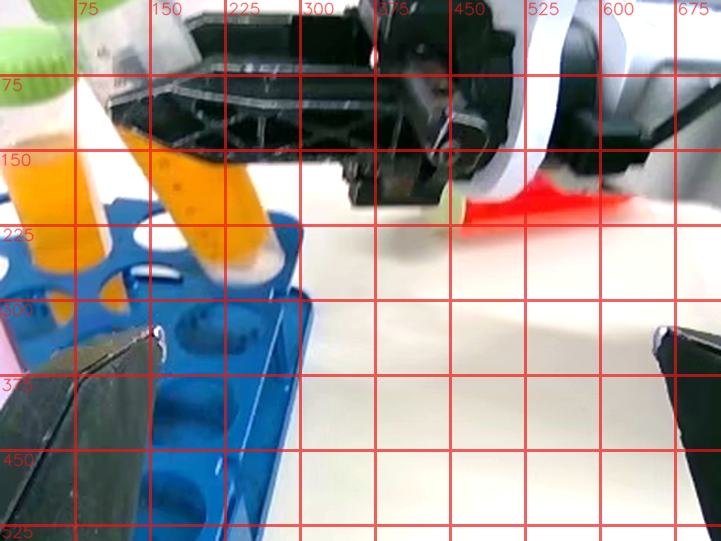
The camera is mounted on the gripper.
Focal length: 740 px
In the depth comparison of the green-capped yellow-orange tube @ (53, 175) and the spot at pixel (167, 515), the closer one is the spot at pixel (167, 515).
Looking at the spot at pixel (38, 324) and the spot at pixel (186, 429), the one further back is the spot at pixel (38, 324).
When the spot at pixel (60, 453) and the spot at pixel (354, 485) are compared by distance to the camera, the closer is the spot at pixel (60, 453).
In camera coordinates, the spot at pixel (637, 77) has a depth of 21.1 centimeters.
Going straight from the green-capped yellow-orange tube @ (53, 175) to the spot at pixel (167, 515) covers 11.8 centimeters.
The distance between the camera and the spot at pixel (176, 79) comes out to 18.8 centimeters.
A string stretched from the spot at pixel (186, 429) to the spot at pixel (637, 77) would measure 16.5 centimeters.
